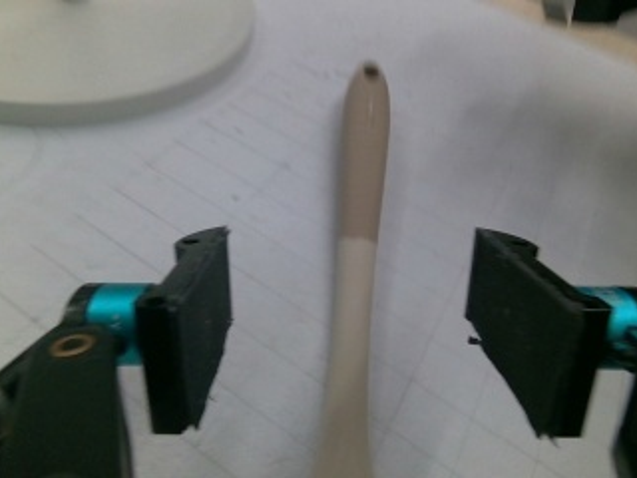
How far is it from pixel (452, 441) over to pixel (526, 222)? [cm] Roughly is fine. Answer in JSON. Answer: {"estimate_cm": 12}
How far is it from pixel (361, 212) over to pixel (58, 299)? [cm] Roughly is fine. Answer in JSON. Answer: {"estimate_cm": 12}
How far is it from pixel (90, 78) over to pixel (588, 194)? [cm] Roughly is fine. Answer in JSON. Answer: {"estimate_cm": 26}
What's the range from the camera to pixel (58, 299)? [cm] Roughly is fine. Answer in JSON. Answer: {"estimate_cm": 15}
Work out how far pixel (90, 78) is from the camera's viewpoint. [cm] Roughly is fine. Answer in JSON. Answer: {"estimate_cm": 21}
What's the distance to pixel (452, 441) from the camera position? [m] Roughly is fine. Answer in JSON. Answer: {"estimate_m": 0.14}
